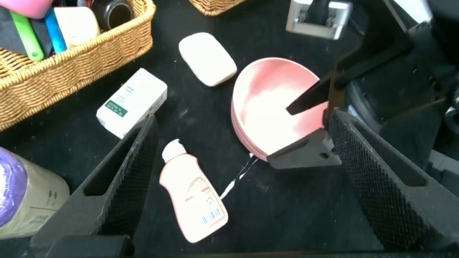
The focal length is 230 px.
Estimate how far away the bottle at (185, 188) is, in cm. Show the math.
Physical size ≈ 11.0 cm
Endpoints: (164, 148), (210, 233)
Size in the image = √((210 - 164)² + (233 - 148)²) = 97 px
Depth = focal length · physical size / size in the image = 230 · 11.0 / 97 = 26.1 cm
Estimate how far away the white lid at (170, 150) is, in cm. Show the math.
Physical size ≈ 2.7 cm
Endpoints: (162, 155), (182, 145)
Size in the image = √((182 - 162)² + (155 - 145)²) = 22 px
Depth = focal length · physical size / size in the image = 230 · 2.7 / 22 = 28.2 cm
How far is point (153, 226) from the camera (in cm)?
25.8
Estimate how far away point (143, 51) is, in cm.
33.9
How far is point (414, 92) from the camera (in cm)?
16.5
